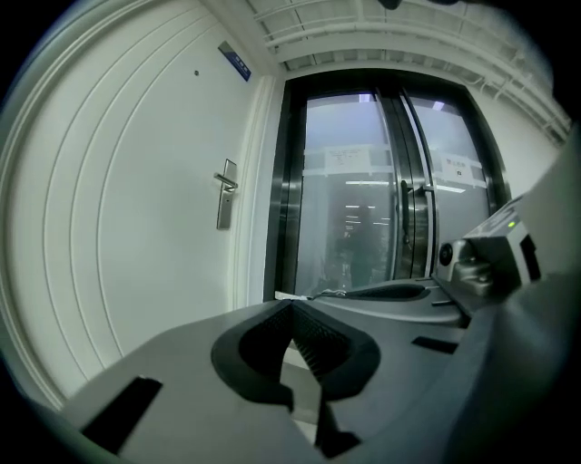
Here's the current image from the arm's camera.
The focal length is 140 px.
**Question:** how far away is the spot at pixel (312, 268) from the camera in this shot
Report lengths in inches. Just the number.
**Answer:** 34.7

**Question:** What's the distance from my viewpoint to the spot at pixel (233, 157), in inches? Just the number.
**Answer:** 22.8

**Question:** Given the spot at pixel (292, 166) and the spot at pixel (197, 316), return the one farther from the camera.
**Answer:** spot at pixel (292, 166)

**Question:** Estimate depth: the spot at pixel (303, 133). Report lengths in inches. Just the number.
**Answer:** 37.4

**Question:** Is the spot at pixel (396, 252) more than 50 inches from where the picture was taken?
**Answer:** No.

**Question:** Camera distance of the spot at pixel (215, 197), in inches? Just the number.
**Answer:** 20.4

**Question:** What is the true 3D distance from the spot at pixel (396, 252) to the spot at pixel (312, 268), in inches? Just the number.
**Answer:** 20.7

